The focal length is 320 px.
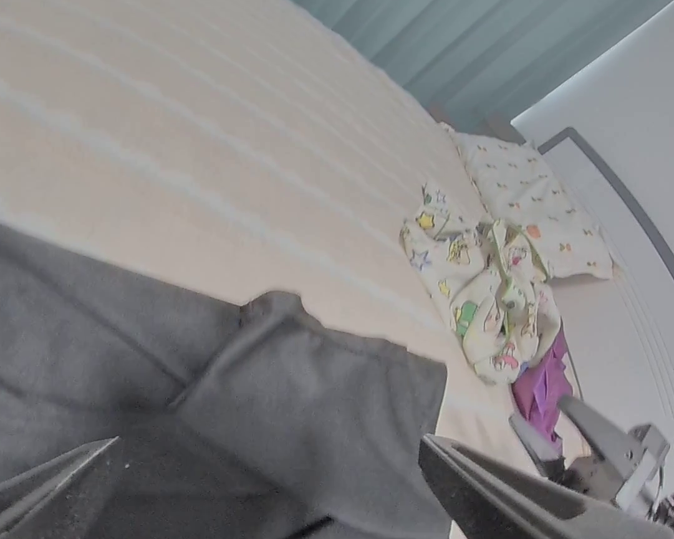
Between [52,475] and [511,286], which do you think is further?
[511,286]

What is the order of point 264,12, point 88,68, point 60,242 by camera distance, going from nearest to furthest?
point 60,242
point 88,68
point 264,12

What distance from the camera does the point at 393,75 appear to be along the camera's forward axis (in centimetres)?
139.9

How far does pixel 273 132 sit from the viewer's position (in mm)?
306

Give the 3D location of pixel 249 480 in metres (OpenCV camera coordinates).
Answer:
(-0.036, 0.095, 0.124)

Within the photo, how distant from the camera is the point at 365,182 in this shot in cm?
39.8

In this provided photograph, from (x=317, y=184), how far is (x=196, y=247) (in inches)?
6.47

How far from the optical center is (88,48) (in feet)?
0.603

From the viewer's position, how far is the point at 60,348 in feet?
0.309

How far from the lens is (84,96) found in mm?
163

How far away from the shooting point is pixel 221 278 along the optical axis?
0.587ft

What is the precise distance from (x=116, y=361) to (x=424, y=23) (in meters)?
1.615

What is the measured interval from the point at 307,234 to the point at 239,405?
15.5 cm

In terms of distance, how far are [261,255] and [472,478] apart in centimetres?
17.7

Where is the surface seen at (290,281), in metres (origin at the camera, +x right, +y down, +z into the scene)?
(-0.032, 0.008, 0.219)

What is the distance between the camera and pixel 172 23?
29.0 centimetres

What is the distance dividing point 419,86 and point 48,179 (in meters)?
1.665

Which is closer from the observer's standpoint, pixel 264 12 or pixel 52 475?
pixel 52 475

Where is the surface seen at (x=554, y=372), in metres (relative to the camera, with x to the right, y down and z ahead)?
(0.319, 0.141, 0.422)

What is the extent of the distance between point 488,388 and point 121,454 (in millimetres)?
409

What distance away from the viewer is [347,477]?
0.155 m

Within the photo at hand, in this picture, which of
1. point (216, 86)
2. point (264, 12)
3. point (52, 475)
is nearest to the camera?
point (52, 475)

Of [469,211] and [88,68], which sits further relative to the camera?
[469,211]
